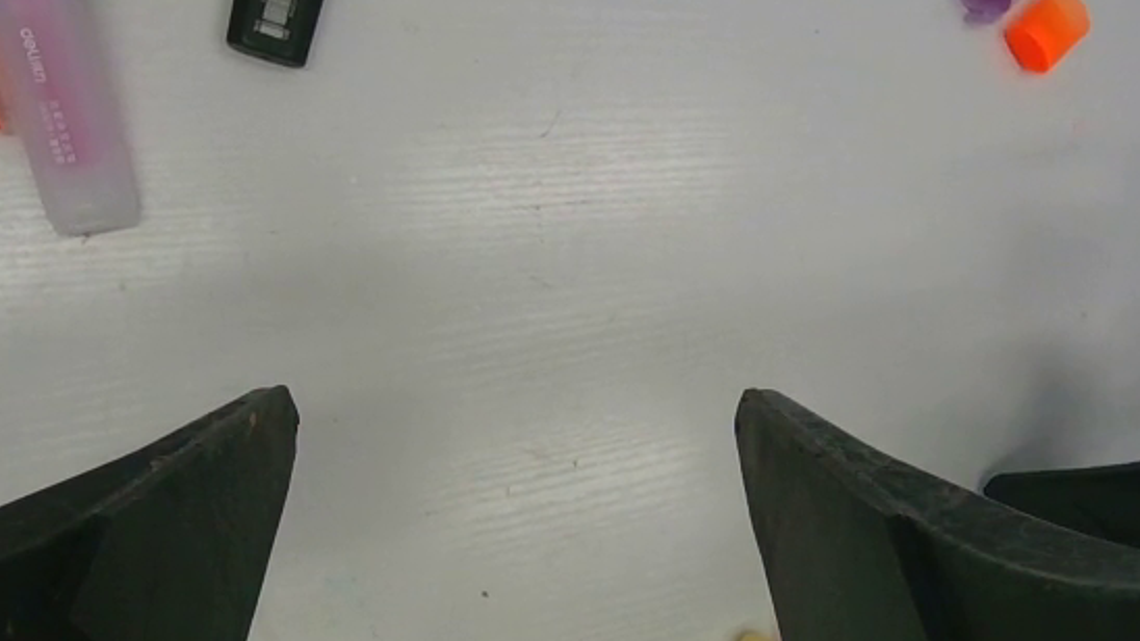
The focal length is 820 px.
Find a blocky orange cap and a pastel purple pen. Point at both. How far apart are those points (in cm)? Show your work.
Blocky orange cap: pixel (1051, 28), depth ≈ 35.2 cm
Pastel purple pen: pixel (57, 94), depth ≈ 22.0 cm
Offset in the image plane ≈ 36.0 cm
Depth offset = 35.2 - 22.0 = 13.2 cm
Total distance = sqrt(offset in the image plane^2 + depth offset^2) = sqrt(36.0^2 + 13.2^2) = 38.3 cm
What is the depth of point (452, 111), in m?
0.275
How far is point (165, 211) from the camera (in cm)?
24.6
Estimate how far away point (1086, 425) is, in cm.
38.9
